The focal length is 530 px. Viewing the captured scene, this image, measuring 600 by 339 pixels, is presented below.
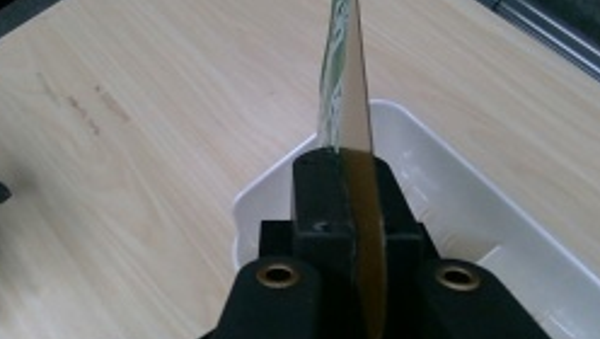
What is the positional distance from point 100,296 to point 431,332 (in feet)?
1.188

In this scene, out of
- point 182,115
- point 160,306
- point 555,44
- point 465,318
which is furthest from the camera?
point 555,44

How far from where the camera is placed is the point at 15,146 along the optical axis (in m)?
0.439

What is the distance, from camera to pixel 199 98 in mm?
453

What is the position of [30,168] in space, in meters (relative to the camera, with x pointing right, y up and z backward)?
(-0.225, 0.001, -0.430)

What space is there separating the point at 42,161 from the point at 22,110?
59 mm

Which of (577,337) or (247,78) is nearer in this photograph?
(577,337)

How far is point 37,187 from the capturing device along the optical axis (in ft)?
1.386

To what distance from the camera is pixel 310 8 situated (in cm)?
49.2

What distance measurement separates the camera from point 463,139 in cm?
42.8

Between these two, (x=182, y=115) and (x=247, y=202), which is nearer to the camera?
(x=247, y=202)

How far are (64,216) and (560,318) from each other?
358mm

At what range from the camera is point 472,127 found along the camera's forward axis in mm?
433

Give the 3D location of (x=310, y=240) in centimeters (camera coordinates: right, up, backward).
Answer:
(0.2, -1.1, -8.1)

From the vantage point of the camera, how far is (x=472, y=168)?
0.316 m

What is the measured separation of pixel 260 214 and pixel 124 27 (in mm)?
264

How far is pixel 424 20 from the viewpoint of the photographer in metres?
0.483

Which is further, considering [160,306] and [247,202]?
[160,306]

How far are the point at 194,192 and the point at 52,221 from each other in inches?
4.51

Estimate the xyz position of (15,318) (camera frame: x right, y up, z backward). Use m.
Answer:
(-0.207, -0.108, -0.378)

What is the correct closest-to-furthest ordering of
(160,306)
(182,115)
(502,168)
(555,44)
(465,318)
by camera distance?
(465,318) → (160,306) → (502,168) → (182,115) → (555,44)

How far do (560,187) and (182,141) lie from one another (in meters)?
0.300

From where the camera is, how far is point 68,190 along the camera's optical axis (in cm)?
42.1
